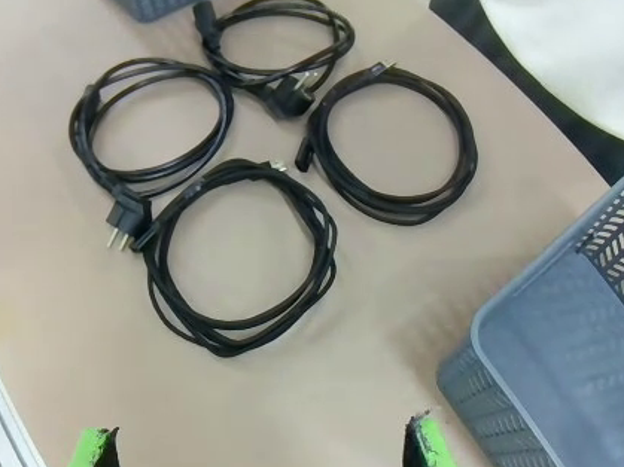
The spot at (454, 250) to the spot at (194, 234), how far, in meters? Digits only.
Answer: 0.233
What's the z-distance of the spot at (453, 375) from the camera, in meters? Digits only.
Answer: 0.372
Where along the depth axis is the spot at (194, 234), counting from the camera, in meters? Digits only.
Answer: 0.468
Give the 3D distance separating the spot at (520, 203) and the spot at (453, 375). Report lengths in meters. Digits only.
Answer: 0.210
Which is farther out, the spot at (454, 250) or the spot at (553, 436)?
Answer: spot at (454, 250)
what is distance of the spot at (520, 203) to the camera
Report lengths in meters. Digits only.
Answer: 0.500
